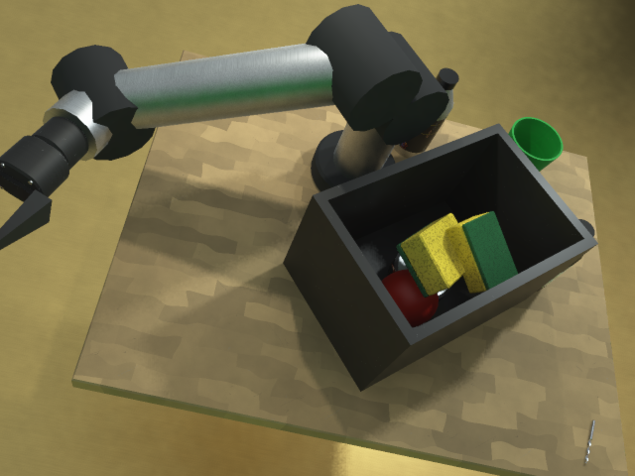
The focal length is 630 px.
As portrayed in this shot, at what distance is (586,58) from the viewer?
2370 mm

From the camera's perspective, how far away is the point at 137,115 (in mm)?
742

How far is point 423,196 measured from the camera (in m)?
0.906

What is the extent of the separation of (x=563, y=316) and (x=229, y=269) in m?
0.488

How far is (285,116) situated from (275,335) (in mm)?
368

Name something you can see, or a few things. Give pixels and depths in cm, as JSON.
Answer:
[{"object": "sponge", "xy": [432, 257], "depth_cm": 74.4}]

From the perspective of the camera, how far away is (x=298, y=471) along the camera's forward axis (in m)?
1.382

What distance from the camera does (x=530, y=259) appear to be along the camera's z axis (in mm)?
879

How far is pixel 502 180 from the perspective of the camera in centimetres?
87.0

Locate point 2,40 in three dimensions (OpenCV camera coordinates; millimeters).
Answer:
(-899, -565, 1759)

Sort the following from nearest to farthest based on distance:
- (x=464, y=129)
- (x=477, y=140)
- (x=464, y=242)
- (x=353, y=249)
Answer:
(x=353, y=249) → (x=464, y=242) → (x=477, y=140) → (x=464, y=129)

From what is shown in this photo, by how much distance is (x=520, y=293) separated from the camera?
2.638ft

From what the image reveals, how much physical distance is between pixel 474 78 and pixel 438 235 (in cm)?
153.7

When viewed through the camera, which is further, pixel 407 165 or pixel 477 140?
pixel 477 140

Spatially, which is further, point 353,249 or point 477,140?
point 477,140

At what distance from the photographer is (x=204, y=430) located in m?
1.374

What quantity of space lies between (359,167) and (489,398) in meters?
0.355

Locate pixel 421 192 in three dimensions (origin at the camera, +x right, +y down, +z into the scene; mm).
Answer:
(144, -63, 886)
